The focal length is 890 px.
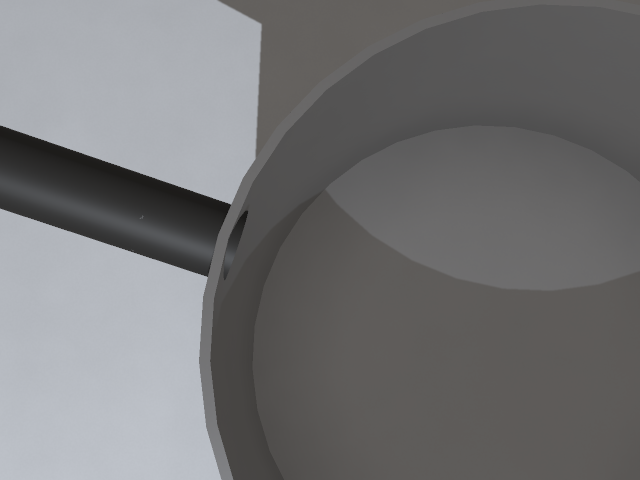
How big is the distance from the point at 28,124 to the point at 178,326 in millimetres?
105

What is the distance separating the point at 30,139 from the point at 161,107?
130 millimetres

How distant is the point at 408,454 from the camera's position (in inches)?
13.51

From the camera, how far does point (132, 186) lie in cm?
24.3

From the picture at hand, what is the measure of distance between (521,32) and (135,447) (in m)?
0.21

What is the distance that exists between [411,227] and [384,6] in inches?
3.79

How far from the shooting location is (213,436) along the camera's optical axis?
0.773 feet

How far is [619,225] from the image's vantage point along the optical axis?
35.7 centimetres

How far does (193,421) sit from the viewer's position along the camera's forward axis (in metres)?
0.35

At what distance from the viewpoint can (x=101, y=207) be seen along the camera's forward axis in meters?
0.24

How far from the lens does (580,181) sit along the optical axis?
14.19 inches

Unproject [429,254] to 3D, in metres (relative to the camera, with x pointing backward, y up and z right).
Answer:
(-0.356, -0.006, 0.044)

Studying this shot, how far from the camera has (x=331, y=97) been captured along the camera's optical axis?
0.26m

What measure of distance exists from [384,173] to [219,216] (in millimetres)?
128

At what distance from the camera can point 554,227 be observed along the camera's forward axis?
0.36m

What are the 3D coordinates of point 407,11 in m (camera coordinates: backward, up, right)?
(-0.376, 0.097, 0.037)

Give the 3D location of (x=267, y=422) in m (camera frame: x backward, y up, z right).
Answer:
(-0.345, -0.071, -0.020)

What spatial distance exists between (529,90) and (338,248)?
96 millimetres
